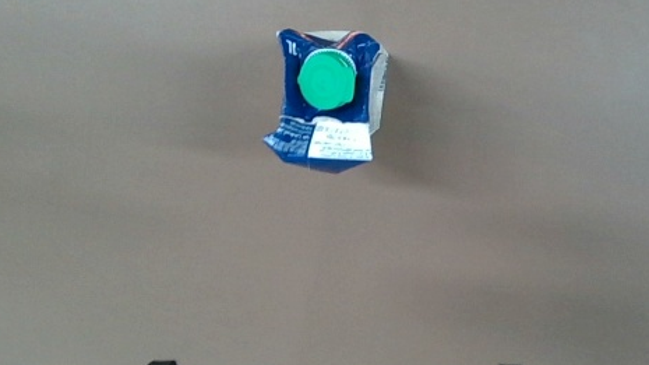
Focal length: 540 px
**Question:** Could you tell me the width of the green cap? (in cm)
**Answer:** 3.2

